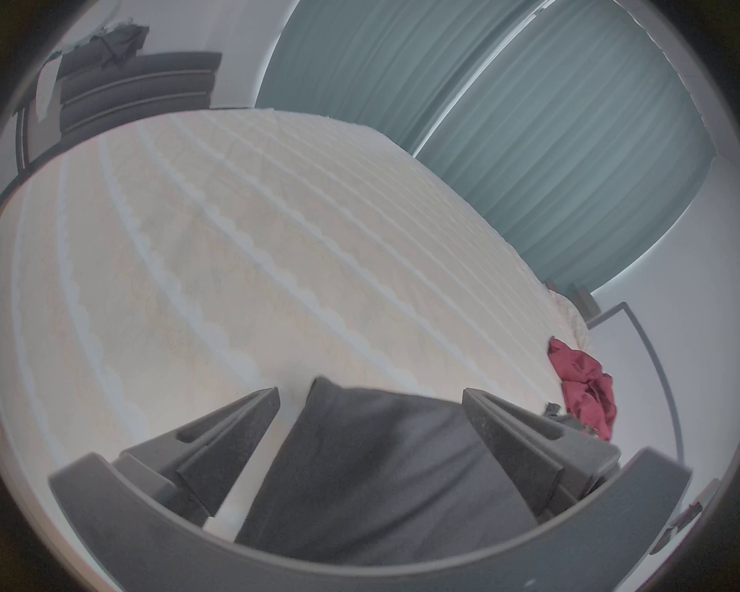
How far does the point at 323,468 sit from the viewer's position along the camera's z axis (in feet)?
0.336

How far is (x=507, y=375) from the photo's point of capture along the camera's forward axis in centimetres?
27.2

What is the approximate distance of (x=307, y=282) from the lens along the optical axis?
7.26 inches

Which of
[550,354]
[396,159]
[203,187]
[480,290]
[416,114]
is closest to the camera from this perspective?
[203,187]

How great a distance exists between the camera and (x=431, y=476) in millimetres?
126

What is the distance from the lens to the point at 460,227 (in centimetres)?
58.3

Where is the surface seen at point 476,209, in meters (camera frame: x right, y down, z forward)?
(0.769, -0.616, 1.269)

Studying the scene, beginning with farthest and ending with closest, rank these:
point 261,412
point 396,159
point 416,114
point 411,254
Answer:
point 416,114 → point 396,159 → point 411,254 → point 261,412

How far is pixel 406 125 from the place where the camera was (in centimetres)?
111.6

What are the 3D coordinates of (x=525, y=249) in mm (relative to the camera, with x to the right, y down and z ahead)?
(1200, -350, 1276)

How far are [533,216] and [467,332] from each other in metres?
1.461

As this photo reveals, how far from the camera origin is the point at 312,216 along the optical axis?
0.793 feet

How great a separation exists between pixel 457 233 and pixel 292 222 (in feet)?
1.517

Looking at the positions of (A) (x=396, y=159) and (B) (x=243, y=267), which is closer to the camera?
(B) (x=243, y=267)

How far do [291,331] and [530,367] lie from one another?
1.499ft

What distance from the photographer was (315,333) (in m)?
0.161

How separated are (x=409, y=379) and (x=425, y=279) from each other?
0.523 ft

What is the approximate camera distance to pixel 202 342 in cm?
11.1

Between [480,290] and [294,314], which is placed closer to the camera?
[294,314]

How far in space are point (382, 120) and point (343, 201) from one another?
1.392m

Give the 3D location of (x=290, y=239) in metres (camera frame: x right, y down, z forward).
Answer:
(-0.085, -0.060, 0.202)

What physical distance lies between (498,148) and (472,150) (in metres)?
0.178

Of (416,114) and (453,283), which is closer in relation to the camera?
(453,283)
